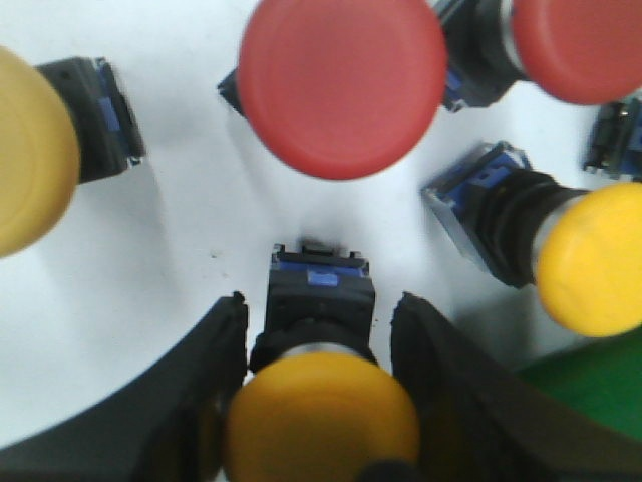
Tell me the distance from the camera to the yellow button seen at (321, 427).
About 9.1 centimetres
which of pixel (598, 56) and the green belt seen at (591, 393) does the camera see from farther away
The green belt seen at (591, 393)
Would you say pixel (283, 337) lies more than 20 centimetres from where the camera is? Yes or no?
No
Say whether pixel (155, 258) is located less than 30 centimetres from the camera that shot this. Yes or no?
Yes
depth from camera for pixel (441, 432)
About 9.2 centimetres
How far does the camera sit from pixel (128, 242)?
About 16.2 centimetres
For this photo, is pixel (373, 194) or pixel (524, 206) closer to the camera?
Pixel (524, 206)
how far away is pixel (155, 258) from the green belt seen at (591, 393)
About 13.5 centimetres
